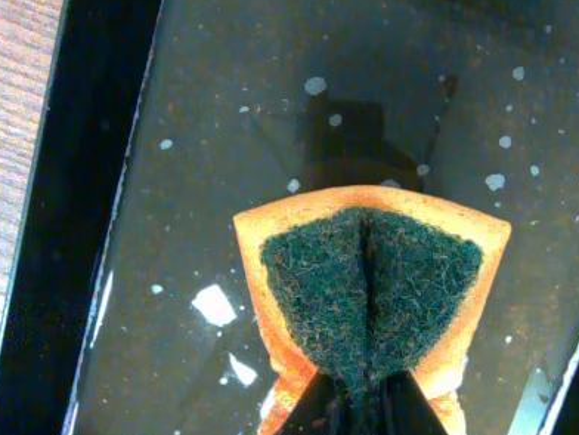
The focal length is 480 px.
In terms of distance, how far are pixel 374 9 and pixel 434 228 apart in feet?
0.29

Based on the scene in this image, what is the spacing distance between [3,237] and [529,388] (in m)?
0.19

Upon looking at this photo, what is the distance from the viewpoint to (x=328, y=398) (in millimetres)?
77

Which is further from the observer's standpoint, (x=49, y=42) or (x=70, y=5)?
(x=49, y=42)

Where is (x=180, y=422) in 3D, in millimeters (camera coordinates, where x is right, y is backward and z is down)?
(-39, -182, 74)

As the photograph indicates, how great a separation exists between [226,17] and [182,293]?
92mm

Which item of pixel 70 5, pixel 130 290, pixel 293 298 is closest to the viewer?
pixel 293 298

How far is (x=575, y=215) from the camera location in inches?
6.06

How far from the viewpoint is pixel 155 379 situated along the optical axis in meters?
0.18

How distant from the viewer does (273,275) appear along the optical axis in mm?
97

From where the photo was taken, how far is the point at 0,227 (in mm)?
178

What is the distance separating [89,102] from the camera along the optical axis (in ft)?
0.46

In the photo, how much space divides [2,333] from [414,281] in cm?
11.0

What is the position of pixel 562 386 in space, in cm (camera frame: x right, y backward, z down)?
(10.1, -16.5, 6.3)

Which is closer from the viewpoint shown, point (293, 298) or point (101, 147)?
point (293, 298)

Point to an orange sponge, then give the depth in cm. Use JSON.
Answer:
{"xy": [369, 296], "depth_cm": 9.0}

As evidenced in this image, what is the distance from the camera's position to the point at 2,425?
0.491 feet

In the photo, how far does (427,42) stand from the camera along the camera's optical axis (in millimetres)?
149
